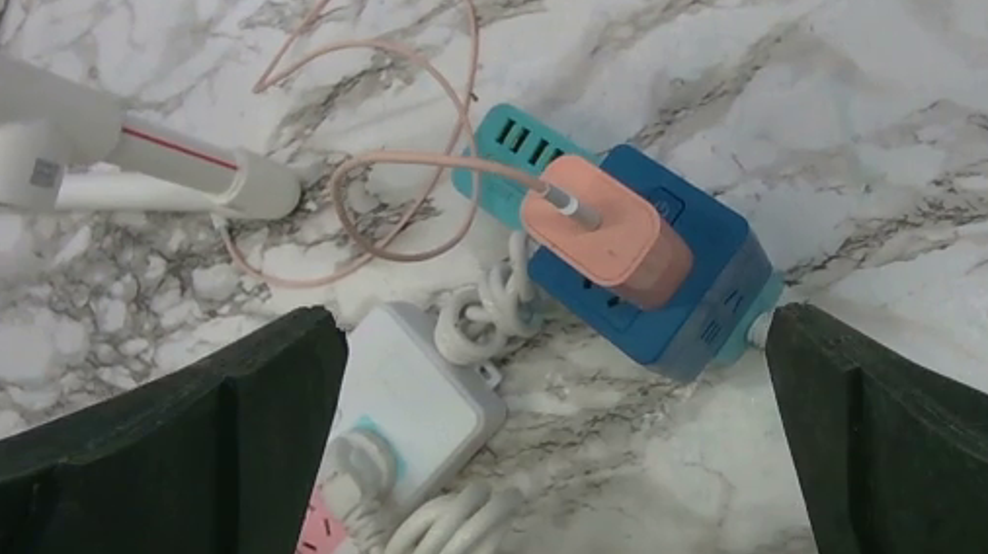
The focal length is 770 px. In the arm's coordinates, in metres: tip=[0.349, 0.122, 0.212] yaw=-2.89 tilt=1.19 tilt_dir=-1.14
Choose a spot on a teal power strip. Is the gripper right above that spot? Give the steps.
Teal power strip: at (512, 139)
Spot straight below the gripper: (766, 384)
Offset right in the picture ≈ -0.104 m
Offset up in the picture ≈ 0.115 m
Picture right, in the arm's axes = (cos(yaw), sin(yaw)) = (cos(-2.89), sin(-2.89)) = (-0.969, -0.249)
Picture up, in the arm's axes = (-sin(yaw), cos(yaw)) = (0.249, -0.969)
Move = offset right × picture right + offset up × picture up = -0.104 × (-0.969, -0.249) + 0.115 × (0.249, -0.969) = (0.129, -0.086) m
New position = tip + move = (0.349, 0.122) + (0.129, -0.086) = (0.478, 0.036) m
Length of the move = √(0.129² + (-0.086)²) = 0.155 m
Lined up (within 0.02 m)? 0.155 ≥ 0.02, so no
